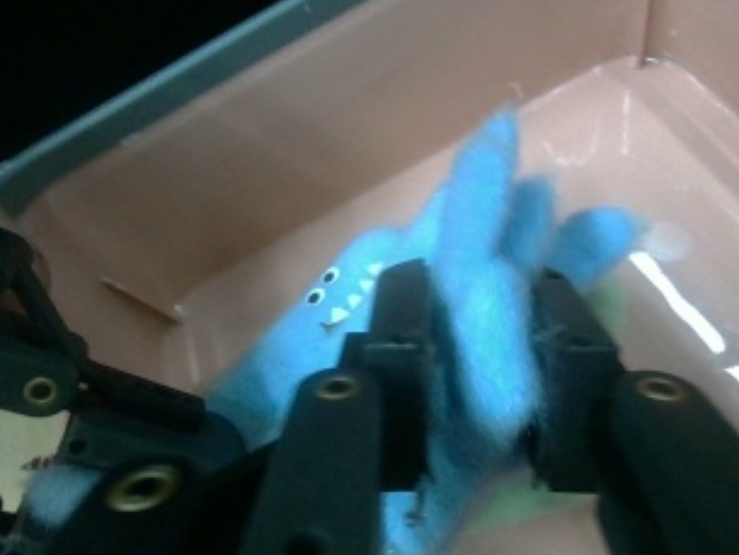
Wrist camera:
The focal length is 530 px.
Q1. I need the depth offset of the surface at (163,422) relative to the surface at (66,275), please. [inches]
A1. approx. -3.7in

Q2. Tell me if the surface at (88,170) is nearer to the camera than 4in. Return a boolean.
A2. false

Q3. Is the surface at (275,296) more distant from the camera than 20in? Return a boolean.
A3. false

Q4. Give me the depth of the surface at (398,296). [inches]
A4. approx. 3.6in

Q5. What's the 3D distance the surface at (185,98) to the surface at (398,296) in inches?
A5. approx. 4.8in

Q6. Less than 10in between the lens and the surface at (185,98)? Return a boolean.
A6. true

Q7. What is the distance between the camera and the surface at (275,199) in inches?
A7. approx. 8.5in

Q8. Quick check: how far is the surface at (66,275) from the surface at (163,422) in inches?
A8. approx. 4.7in

